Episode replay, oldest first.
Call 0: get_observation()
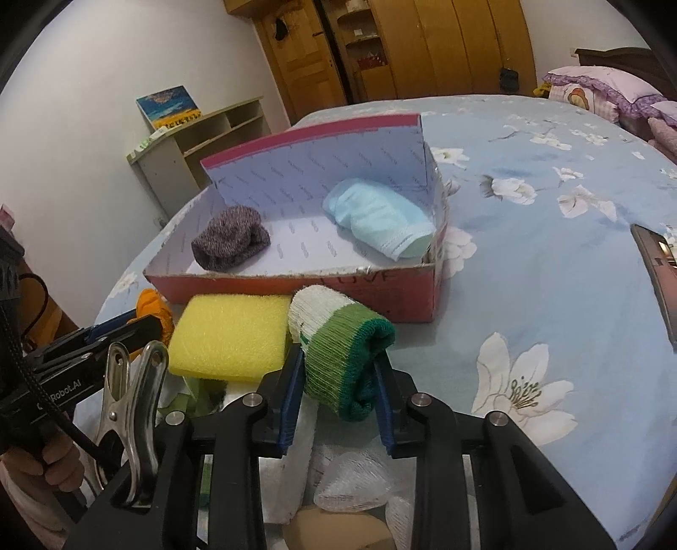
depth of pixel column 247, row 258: 25.6 centimetres
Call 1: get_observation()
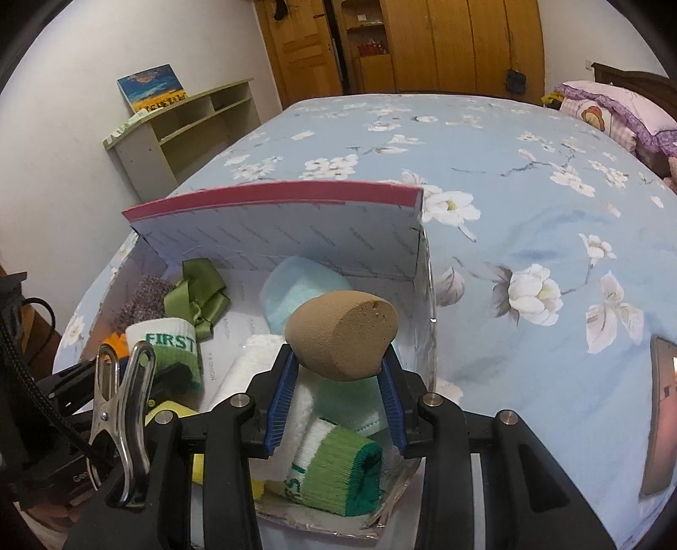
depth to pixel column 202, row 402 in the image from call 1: 15.6 centimetres
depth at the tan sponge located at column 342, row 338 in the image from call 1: 9.7 centimetres
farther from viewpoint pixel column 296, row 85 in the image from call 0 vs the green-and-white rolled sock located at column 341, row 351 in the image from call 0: Pixel column 296, row 85 in the image from call 0
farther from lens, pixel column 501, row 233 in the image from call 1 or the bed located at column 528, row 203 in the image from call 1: The bed located at column 528, row 203 in the image from call 1
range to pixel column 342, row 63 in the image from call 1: 217.4 centimetres
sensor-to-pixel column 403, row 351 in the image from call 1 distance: 15.8 centimetres
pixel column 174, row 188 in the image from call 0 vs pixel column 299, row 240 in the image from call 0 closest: Pixel column 299, row 240 in the image from call 0
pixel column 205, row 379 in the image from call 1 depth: 16.9 centimetres
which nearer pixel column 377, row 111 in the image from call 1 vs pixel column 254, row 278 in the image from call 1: Pixel column 254, row 278 in the image from call 1
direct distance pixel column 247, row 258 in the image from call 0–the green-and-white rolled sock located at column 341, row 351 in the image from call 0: 19.3 centimetres
